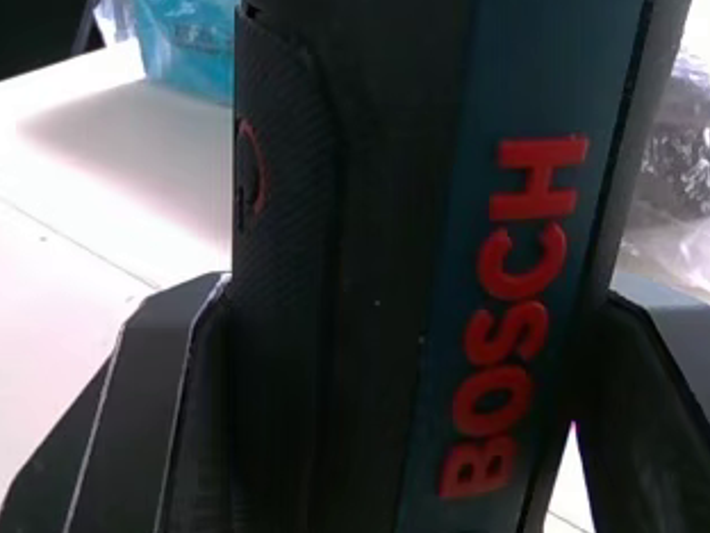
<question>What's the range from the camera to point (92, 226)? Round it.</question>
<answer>Maybe 52 centimeters.</answer>
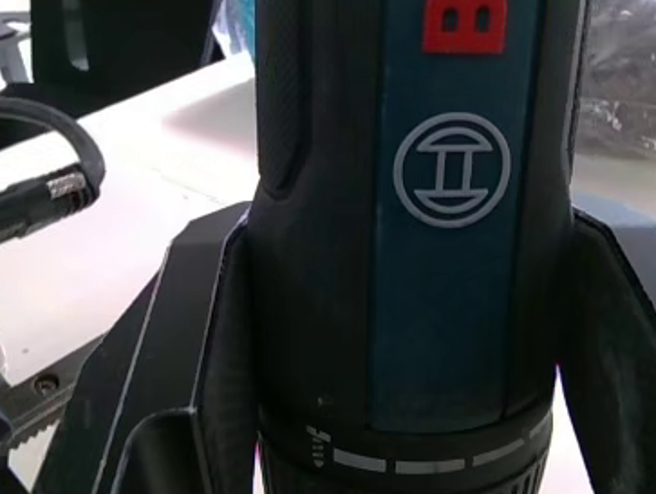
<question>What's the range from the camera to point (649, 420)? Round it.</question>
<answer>Maybe 7 centimeters.</answer>
